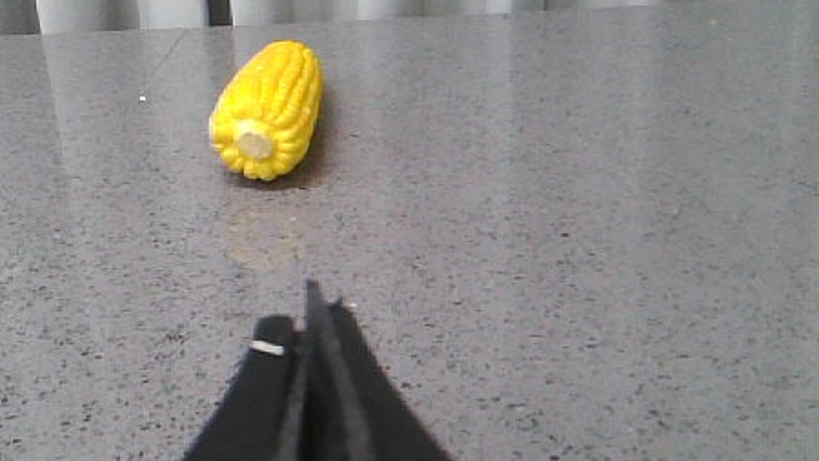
The corn at pixel (x=264, y=110) is positioned to the gripper's left.
Along the gripper's pointing direction, the corn at pixel (x=264, y=110) lies ahead of the fingertips by 313 mm.
